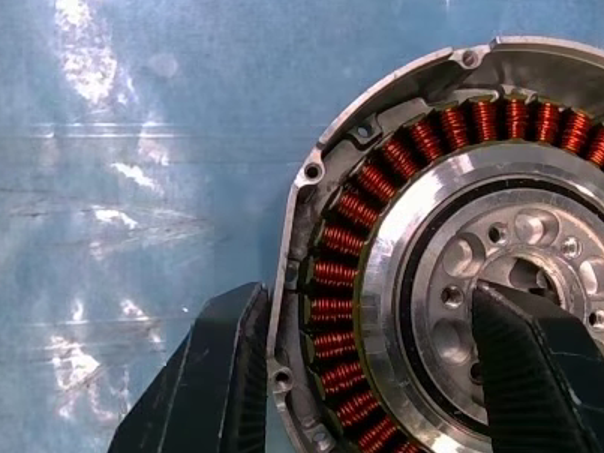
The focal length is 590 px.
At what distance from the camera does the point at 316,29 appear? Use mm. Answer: 140 millimetres
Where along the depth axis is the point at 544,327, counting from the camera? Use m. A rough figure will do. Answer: 0.08 metres
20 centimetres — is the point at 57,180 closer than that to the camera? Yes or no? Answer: Yes
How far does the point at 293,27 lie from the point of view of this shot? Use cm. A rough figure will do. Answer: 14 centimetres
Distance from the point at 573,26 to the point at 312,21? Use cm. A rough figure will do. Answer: 7 centimetres
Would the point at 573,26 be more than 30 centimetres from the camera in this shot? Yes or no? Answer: No
